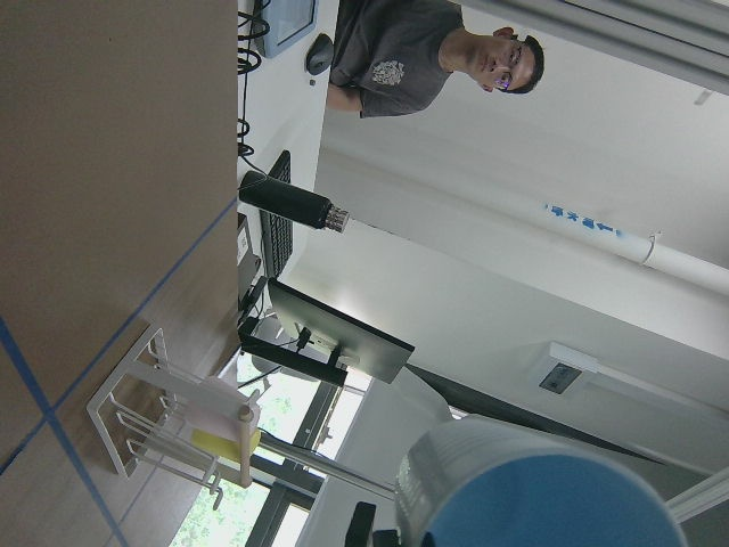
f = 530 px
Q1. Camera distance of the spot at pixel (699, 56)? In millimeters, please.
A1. Roughly 466 millimeters from the viewpoint.

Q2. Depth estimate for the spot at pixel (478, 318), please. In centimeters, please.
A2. Approximately 265.2 centimeters.

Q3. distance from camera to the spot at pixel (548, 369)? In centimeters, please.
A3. I'd estimate 264.8 centimeters.

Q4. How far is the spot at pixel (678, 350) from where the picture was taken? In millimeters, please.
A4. About 2362 millimeters.

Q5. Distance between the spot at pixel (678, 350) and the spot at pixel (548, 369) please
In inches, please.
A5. About 22.8 inches.

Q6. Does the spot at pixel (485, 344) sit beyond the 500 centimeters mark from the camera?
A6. no

